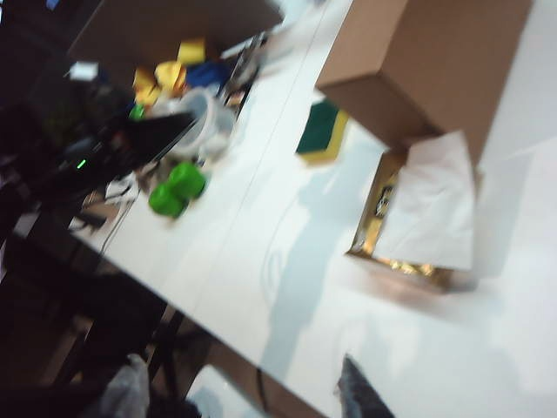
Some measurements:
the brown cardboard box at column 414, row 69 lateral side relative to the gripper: right
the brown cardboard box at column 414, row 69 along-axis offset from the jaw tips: 12.1 in
